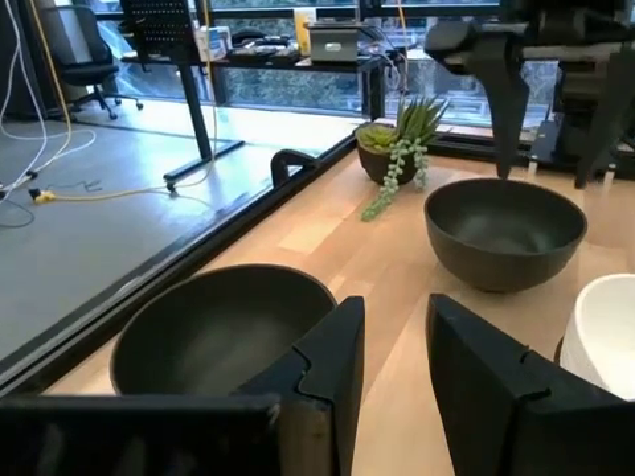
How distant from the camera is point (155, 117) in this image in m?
3.993

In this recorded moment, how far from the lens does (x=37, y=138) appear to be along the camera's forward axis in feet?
12.523

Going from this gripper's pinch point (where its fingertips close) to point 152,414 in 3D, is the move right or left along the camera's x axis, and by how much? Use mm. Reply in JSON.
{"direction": "left", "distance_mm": 34}

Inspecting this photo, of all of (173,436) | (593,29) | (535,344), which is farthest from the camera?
(535,344)

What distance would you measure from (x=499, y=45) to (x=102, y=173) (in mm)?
3248

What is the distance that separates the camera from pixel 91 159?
3346mm

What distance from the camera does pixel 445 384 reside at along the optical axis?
0.086 metres

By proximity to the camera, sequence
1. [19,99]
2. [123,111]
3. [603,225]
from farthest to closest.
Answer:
[123,111], [19,99], [603,225]

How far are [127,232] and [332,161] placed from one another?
1944 millimetres

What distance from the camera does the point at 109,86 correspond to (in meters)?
4.181

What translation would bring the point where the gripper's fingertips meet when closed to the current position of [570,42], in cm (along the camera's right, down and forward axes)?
(13.6, -14.1, 14.3)

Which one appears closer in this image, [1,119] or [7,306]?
[7,306]

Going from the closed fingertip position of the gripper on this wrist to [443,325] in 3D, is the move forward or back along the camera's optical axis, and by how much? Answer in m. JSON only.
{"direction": "back", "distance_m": 0.022}

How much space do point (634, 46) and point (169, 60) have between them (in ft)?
8.108

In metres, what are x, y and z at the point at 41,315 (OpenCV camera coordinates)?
(-1.108, 0.314, 1.827)

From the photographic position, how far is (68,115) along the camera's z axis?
3.934m

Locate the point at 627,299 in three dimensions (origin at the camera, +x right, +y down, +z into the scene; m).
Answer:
(0.207, 0.041, 0.265)

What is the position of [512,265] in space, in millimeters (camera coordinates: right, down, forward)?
(165, 23, 347)

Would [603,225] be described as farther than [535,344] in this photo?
Yes

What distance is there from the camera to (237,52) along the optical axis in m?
2.223

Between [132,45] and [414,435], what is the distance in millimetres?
2611

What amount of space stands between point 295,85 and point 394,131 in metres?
3.145

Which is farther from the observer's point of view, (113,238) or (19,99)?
(19,99)

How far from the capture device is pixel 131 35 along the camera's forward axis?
234.8 centimetres

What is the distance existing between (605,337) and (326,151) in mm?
526

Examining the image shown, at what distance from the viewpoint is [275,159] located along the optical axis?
67.8 centimetres

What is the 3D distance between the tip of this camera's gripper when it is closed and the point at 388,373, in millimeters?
247
